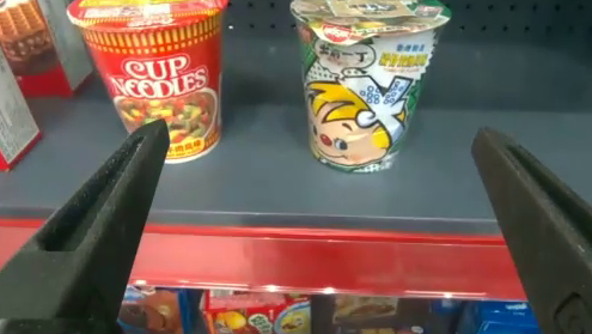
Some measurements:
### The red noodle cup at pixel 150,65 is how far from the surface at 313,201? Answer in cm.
roughly 12.6 cm

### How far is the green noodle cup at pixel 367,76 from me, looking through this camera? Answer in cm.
Roughly 21.5 cm.

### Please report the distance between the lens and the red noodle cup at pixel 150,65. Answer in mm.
Looks like 219 mm.

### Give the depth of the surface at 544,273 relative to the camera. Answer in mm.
That's 89 mm.

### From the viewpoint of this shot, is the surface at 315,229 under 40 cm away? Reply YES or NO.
YES

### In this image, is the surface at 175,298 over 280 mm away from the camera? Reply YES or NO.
YES

